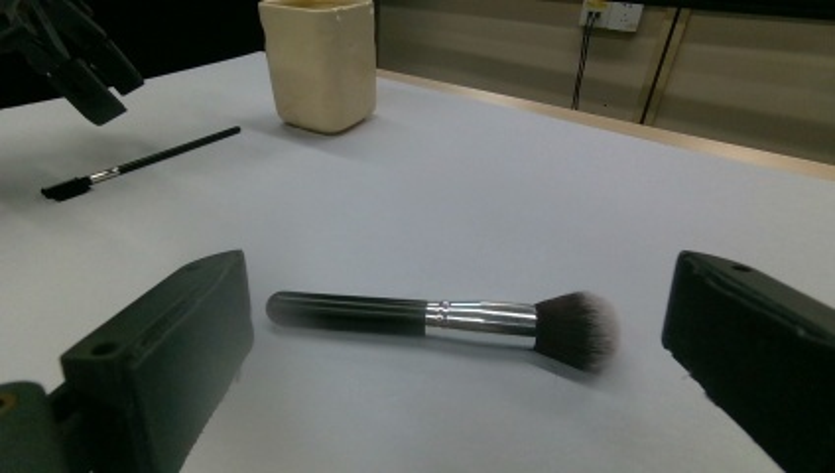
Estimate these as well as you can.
From the camera's view, to catch the cup before it topples sideways into the chrome ferrule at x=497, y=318, put the support on its right or left side?
Answer:
right
Would the chrome ferrule have a bigger row number than the cup in an image array where row 0 is the top?
Answer:
yes
If this photo were rotated 90 degrees clockwise, would the chrome ferrule be below or above the cup?
Answer:
below
Starting at the camera, which would the arm touch after the longer straight move, the chrome ferrule or the cup?
Answer:
the cup
With a gradient filter shading the lower part of the frame, which of the cup or the chrome ferrule receives heavier shading?
Answer:
the chrome ferrule
